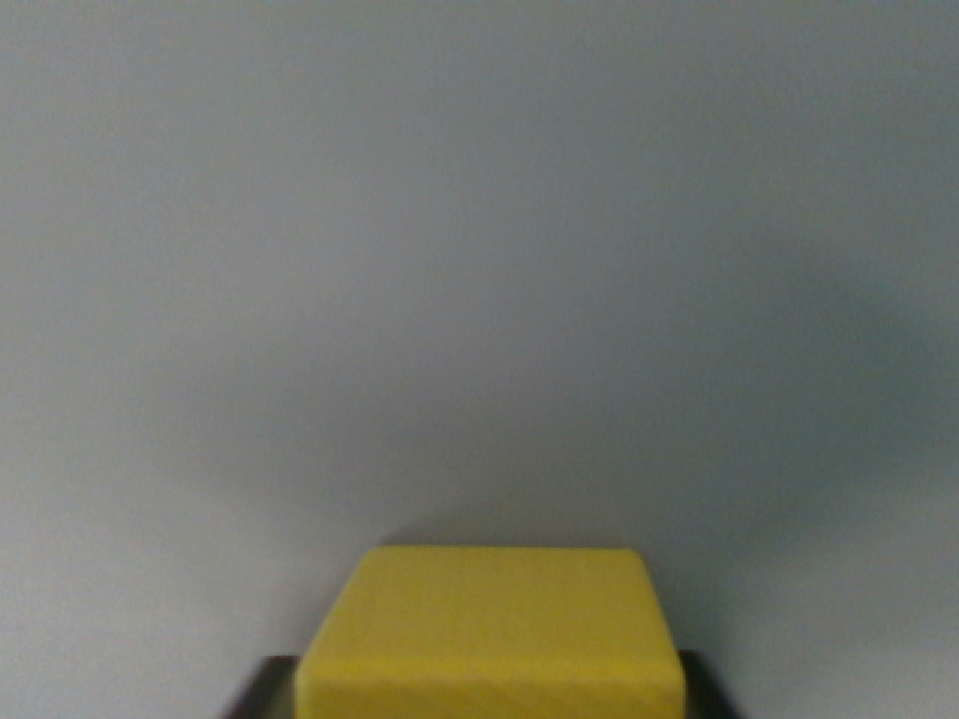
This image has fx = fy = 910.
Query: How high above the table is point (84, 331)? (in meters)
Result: 0.00 metres
